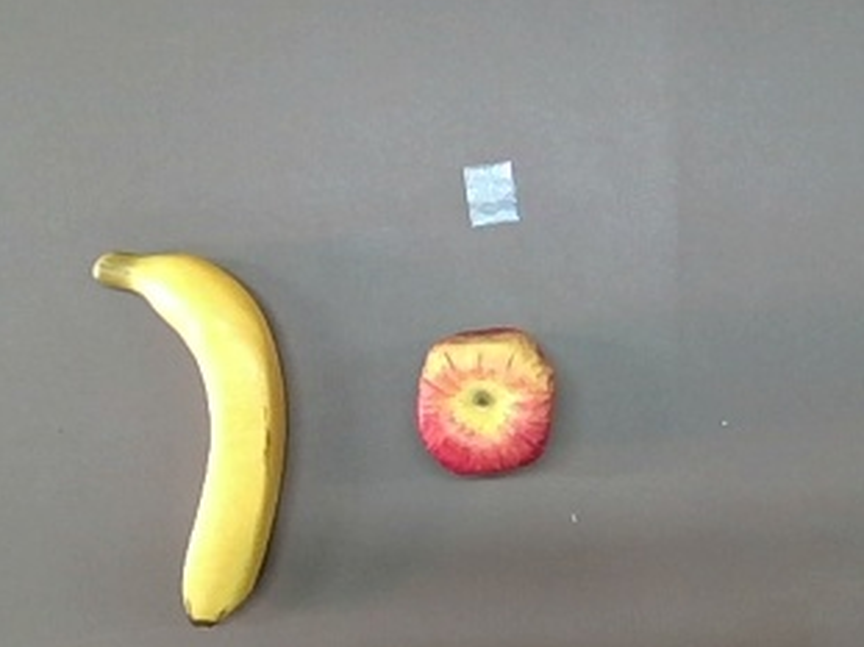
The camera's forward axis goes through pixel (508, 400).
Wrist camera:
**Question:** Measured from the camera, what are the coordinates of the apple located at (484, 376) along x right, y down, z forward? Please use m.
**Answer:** [-0.011, -0.011, 0.485]

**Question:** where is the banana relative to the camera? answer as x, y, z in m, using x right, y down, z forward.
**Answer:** [-0.143, -0.043, 0.519]

